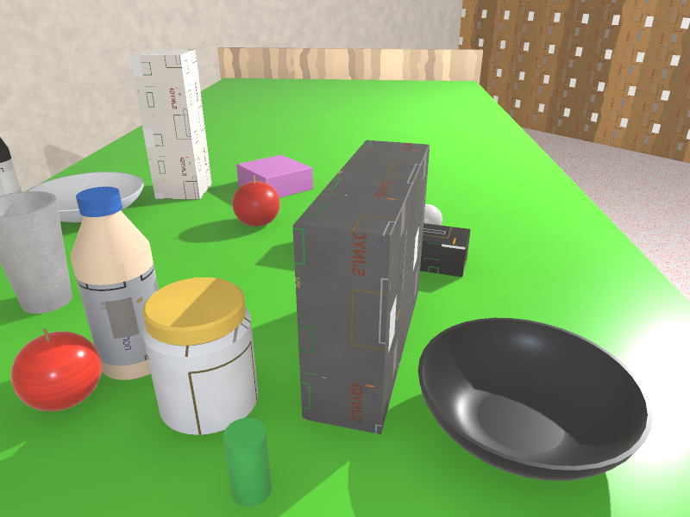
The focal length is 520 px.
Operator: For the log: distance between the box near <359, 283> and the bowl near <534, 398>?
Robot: Approx. 189 mm
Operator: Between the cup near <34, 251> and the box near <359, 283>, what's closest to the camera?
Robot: The box
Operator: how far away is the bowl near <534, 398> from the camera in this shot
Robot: Approx. 411 mm
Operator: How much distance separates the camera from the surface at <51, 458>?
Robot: Approx. 363 mm
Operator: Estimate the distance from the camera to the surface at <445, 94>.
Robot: Approx. 1588 mm
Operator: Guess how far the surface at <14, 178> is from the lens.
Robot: Approx. 722 mm
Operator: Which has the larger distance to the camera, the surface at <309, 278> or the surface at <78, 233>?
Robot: The surface at <78, 233>
